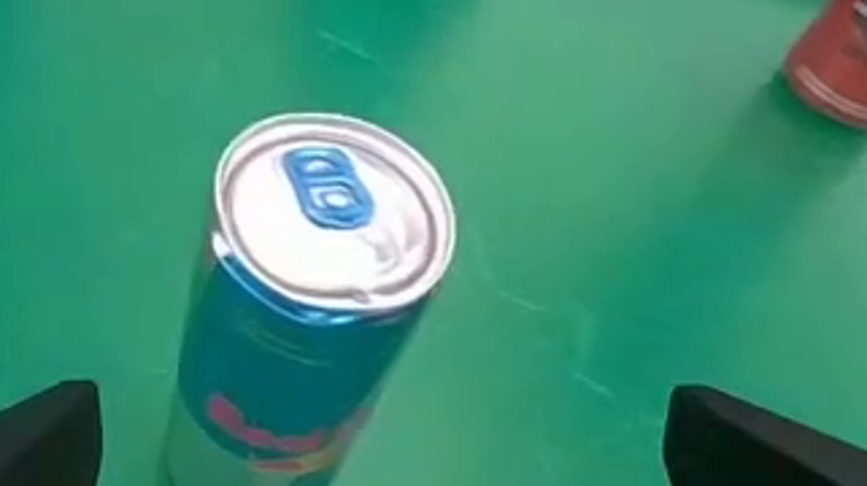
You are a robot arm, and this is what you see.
Operator: What advance is still needed to bring the fingertips level with the slim can at x=303, y=330? Reply in plain English.
Robot: The axial distance from the jaws to the slim can at x=303, y=330 is 61 millimeters.
Operator: Does the slim can at x=303, y=330 lie on the left-hand or right-hand side of the gripper? Reply in plain English.
Robot: The lateral correction needed for the slim can at x=303, y=330 is to the left.
